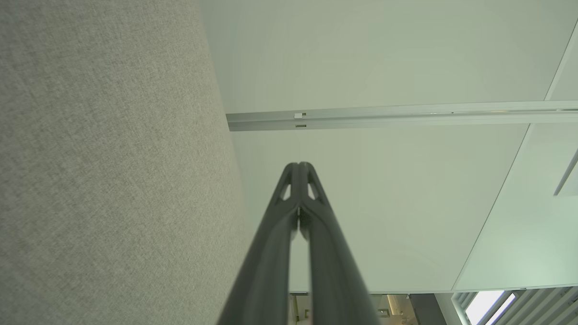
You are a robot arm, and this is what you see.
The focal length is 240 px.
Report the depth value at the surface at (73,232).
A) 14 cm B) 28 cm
A
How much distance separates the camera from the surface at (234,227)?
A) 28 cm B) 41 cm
B
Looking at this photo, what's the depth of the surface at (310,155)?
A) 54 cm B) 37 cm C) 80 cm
C
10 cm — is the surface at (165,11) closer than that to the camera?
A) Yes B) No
B
